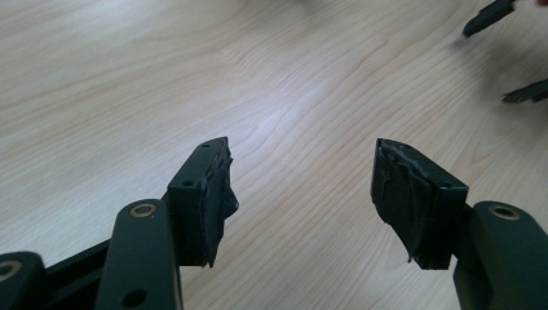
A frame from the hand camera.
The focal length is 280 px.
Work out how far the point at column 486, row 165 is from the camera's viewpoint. roughly 23.7cm
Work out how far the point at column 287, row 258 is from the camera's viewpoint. roughly 16.8cm
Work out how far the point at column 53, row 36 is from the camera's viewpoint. roughly 17.3cm
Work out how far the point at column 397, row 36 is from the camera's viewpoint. roughly 26.3cm
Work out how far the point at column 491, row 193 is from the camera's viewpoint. roughly 22.9cm
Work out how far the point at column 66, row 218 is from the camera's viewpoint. roughly 14.4cm
